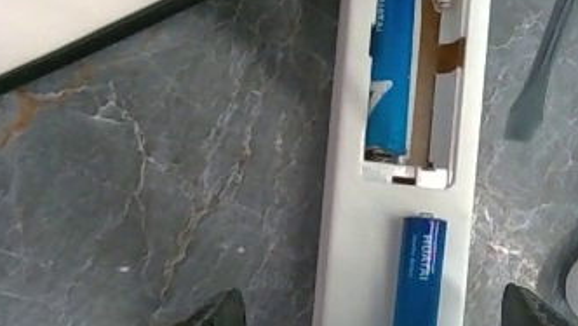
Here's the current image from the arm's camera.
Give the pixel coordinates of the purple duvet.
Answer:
Not in frame.
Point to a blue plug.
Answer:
Not visible.
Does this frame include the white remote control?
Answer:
Yes.
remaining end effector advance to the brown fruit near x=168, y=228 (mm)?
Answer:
No brown fruit in this image.
